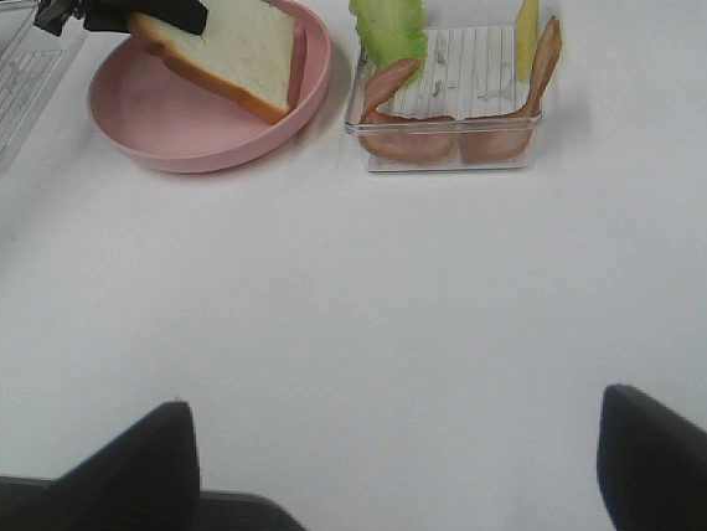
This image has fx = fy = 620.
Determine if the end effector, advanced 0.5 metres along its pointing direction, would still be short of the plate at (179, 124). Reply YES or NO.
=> NO.
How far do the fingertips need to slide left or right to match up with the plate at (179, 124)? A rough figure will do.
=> 0.16 metres left.
